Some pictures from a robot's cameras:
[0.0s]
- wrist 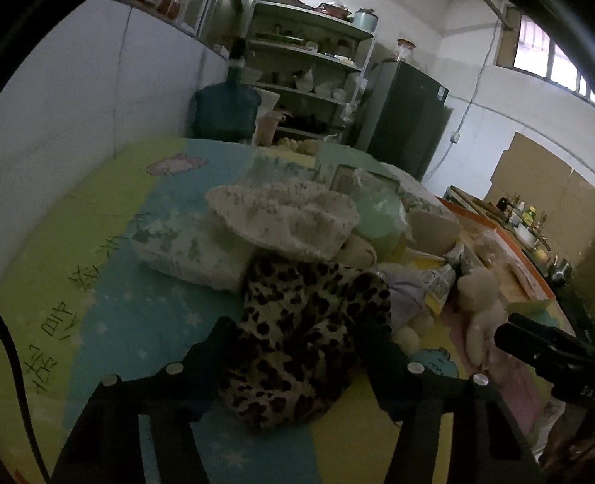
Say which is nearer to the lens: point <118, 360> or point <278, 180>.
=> point <118, 360>
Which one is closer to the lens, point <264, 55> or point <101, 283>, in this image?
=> point <101, 283>
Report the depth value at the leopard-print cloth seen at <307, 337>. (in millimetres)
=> 99
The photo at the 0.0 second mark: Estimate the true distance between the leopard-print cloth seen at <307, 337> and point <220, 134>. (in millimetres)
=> 914
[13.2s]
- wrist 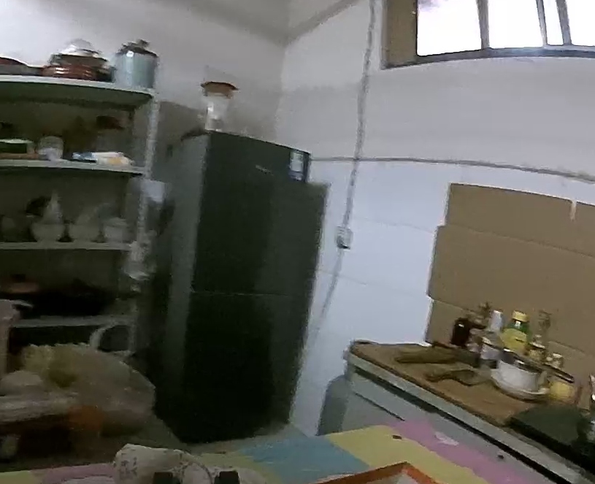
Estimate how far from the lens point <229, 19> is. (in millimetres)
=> 2555
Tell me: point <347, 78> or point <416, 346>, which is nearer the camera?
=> point <416, 346>
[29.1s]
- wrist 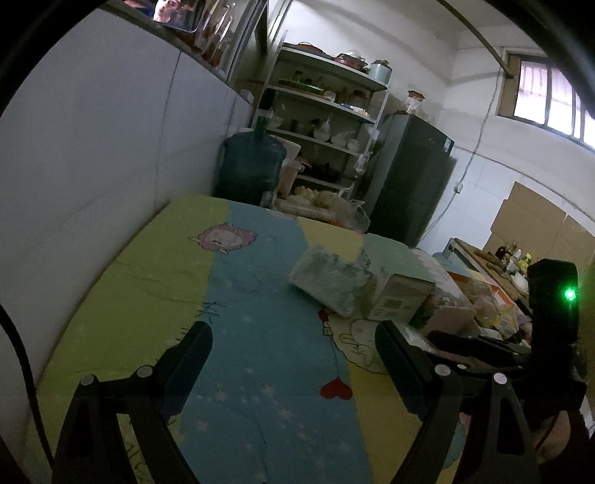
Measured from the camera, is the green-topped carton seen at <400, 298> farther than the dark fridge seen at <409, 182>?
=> no
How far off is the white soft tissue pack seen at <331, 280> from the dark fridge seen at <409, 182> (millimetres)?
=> 1958
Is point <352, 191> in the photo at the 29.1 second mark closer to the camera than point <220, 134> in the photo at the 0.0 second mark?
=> no
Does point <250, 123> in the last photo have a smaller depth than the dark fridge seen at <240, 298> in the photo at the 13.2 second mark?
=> yes
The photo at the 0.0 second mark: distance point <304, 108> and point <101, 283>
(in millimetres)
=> 2153
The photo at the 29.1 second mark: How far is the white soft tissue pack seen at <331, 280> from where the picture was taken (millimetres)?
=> 231
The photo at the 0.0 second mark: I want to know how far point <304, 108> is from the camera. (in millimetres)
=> 1874
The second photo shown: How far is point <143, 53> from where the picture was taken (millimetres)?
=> 1882
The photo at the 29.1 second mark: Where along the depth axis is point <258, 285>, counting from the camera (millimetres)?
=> 240
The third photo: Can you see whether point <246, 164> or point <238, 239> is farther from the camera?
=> point <246, 164>
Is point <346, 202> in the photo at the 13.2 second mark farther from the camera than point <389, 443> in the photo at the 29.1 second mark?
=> yes
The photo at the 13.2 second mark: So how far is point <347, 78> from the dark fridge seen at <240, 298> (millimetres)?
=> 1319
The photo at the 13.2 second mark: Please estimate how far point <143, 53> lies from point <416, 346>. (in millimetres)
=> 1692
